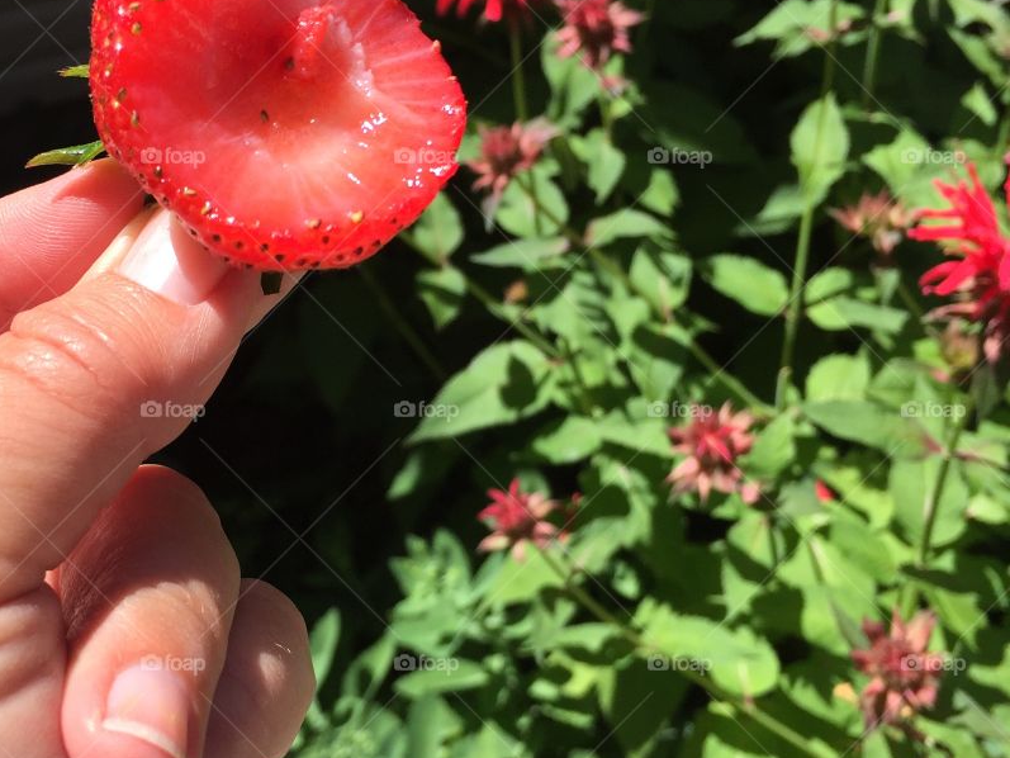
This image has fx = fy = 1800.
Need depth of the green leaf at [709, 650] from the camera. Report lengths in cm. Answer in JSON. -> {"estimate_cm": 57.8}
